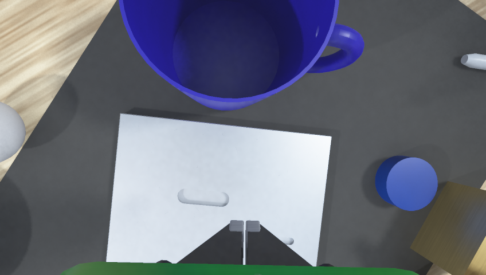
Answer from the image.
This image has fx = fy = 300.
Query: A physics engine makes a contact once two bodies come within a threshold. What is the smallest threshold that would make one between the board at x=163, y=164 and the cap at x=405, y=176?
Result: approx. 4cm
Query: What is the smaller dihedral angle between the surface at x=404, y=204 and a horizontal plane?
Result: approx. 0 deg
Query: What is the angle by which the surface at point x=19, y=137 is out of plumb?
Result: approx. 3 deg
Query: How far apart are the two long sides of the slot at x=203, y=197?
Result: approx. 1cm
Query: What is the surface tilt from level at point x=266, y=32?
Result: approx. 0 deg
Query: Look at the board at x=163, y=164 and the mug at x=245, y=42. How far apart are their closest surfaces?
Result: approx. 1cm
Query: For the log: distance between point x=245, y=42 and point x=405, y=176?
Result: approx. 15cm
